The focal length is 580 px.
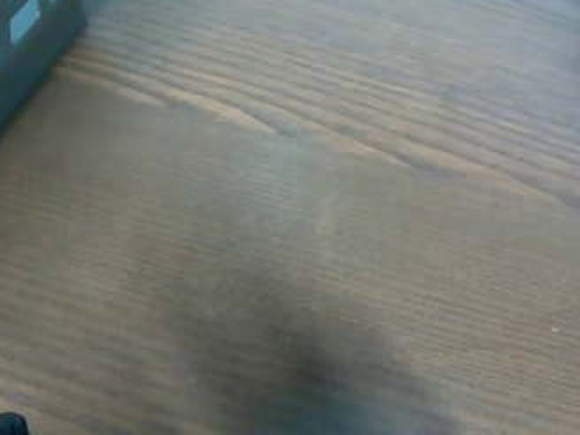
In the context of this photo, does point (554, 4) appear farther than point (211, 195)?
Yes

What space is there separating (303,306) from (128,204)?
91 mm

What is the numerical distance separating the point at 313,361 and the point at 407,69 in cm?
21.0

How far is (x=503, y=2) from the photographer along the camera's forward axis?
0.43 meters

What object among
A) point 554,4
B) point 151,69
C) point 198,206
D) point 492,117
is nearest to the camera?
point 198,206

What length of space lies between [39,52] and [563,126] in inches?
11.54

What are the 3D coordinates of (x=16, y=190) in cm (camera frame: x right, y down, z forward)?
(-12.0, -1.2, 25.4)

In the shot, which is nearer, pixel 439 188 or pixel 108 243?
pixel 108 243

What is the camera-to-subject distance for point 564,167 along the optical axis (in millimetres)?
323

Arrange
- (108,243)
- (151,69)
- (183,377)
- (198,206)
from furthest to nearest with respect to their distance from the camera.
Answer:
(151,69)
(198,206)
(108,243)
(183,377)

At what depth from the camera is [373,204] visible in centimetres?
28.2

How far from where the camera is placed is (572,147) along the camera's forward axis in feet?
1.10

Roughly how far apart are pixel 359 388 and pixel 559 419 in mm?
82

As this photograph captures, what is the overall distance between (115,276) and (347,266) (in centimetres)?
9.9

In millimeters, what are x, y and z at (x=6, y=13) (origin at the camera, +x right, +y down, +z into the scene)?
(-113, -81, 233)

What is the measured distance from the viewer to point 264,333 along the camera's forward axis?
228 mm

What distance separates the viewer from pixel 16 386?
0.656 ft

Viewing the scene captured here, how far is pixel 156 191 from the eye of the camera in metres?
0.27

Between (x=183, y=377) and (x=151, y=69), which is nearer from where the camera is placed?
(x=183, y=377)

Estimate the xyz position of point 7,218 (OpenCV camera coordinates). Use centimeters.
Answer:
(-11.9, 0.1, 24.4)

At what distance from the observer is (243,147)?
293 millimetres

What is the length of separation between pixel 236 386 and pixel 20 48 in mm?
173

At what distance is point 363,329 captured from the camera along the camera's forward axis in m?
0.24
